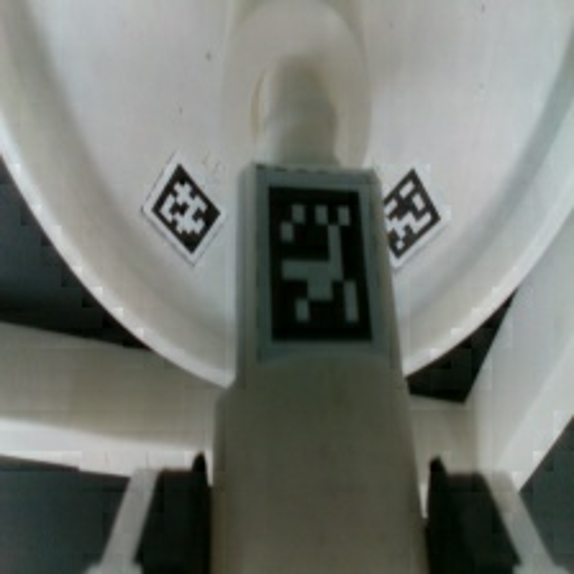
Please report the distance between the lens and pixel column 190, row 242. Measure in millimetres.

About 165 mm.

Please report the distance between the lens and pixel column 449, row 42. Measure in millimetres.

About 128 mm.

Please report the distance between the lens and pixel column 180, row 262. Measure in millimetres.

About 168 mm.

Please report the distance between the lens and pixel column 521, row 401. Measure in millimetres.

About 178 mm.

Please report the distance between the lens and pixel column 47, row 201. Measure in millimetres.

About 137 mm.

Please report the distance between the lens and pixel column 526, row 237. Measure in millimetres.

About 145 mm.

